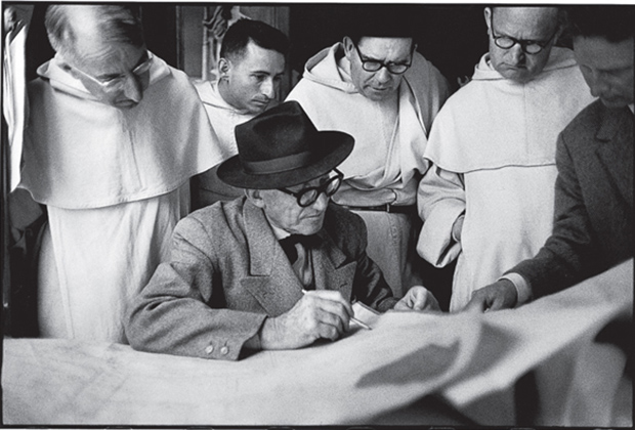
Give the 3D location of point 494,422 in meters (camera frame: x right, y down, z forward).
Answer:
(0.51, 0.59, 2.35)

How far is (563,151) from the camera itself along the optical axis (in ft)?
8.04

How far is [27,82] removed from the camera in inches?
95.1

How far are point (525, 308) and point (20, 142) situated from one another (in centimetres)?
156

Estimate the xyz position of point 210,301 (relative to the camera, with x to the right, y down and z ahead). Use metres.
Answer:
(-0.31, 0.25, 2.35)

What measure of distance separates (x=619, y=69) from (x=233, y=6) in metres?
1.15

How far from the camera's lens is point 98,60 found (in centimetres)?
239

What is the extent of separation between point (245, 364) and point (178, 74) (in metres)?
0.87

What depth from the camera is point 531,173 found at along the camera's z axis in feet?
8.05

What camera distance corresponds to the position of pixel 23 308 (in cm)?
244

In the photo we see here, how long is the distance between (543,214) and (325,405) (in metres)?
0.86

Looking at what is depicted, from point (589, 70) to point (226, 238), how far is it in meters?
1.18

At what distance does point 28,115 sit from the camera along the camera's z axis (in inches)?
95.2

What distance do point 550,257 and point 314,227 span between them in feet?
2.32

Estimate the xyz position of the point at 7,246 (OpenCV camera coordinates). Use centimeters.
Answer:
(-92, 9, 243)

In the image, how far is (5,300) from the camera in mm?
2436

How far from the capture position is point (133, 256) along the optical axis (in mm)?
2430

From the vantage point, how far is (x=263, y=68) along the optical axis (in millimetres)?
2408
